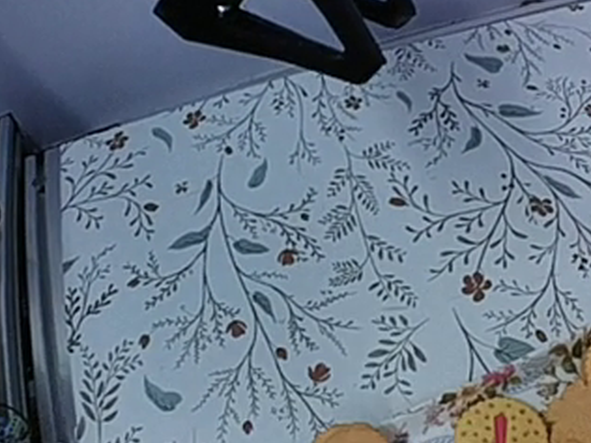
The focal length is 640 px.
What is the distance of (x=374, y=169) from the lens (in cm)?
43.0

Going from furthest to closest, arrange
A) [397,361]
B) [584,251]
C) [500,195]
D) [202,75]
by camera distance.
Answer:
[202,75], [500,195], [584,251], [397,361]

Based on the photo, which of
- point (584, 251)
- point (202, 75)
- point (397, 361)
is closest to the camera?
point (397, 361)

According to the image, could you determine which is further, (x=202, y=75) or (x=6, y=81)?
(x=202, y=75)

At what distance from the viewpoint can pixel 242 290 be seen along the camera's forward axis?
38.5 centimetres

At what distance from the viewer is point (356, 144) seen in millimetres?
446

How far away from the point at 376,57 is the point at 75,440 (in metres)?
0.27

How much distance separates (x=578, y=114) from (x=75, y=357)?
1.266ft

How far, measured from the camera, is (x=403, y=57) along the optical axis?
50.0 cm

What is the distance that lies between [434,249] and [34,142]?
1.257 feet

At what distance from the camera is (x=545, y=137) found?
425 mm

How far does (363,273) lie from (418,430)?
4.13 inches

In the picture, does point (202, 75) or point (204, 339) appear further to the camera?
point (202, 75)

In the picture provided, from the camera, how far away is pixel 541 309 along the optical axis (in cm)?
34.6

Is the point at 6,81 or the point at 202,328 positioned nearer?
the point at 202,328

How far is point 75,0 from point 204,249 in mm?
237

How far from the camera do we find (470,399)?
0.31 metres

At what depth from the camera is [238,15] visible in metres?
0.24

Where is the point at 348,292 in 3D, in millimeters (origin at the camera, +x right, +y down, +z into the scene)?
(31, 42, 374)

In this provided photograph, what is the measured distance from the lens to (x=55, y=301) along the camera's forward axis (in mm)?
404

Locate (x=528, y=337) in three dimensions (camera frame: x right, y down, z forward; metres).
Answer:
(0.129, 0.067, 0.337)

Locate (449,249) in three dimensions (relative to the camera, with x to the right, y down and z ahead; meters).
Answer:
(0.094, 0.018, 0.381)

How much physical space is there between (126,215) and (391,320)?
0.20 m
